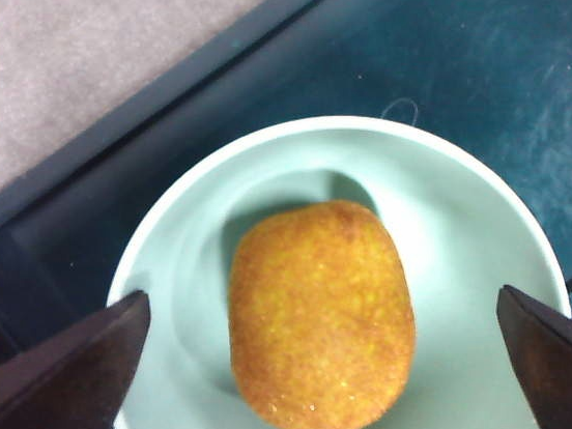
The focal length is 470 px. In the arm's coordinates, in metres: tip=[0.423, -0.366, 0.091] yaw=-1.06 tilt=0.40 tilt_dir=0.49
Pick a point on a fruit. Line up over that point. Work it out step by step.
Fruit: at (320, 294)
Spot straight below the gripper: (329, 295)
Gap right in the picture ≈ -0.002 m
Gap up in the picture ≈ 0.000 m
Picture right, in the arm's axes = (cos(yaw), sin(yaw)) = (cos(-1.06), sin(-1.06)) = (0.489, -0.872)
Picture up, in the arm's axes = (-sin(yaw), cos(yaw)) = (0.872, 0.489)
Move = gap right · picture right + gap up · picture up = -0.002 · (0.489, -0.872) + 0.000 · (0.872, 0.489) = (-0.001, 0.002) m
Goal = tip + move = (0.423, -0.366) + (-0.001, 0.002) = (0.422, -0.364) m
Length of the move = √((-0.001)² + 0.002²) = 0.002 m
Lined up before moving (within 0.02 m)? 0.002 < 0.02, so yes
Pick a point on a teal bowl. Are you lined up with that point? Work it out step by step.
Teal bowl: at (463, 220)
Spot straight below the gripper: (329, 295)
Gap right in the picture ≈ 0.046 m
Gap up in the picture ≈ 0.020 m
Picture right, in the arm's axes = (cos(yaw), sin(yaw)) = (cos(-1.06), sin(-1.06)) = (0.489, -0.872)
Picture up, in the arm's axes = (-sin(yaw), cos(yaw)) = (0.872, 0.489)
Move = gap right · picture right + gap up · picture up = 0.046 · (0.489, -0.872) + 0.020 · (0.872, 0.489) = (0.040, -0.030) m
Goal = tip + move = (0.423, -0.366) + (0.040, -0.030) = (0.463, -0.396) m
Length of the move = √(0.040² + (-0.030)²) = 0.050 m
Lined up (within 0.02 m)? 0.050 ≥ 0.02, so no
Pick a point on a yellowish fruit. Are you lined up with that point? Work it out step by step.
Yellowish fruit: at (320, 317)
Spot straight below the gripper: (329, 295)
Gap right in the picture ≈ -0.003 m
Gap up in the picture ≈ -0.007 m
Picture right, in the arm's axes = (cos(yaw), sin(yaw)) = (cos(-1.06), sin(-1.06)) = (0.489, -0.872)
Picture up, in the arm's axes = (-sin(yaw), cos(yaw)) = (0.872, 0.489)
Move = gap right · picture right + gap up · picture up = -0.003 · (0.489, -0.872) + (-0.007) · (0.872, 0.489) = (-0.008, -0.001) m
Goal = tip + move = (0.423, -0.366) + (-0.008, -0.001) = (0.415, -0.367) m
Length of the move = √((-0.008)² + (-0.001)²) = 0.008 m
Lined up (within 0.02 m)? 0.008 < 0.02, so yes
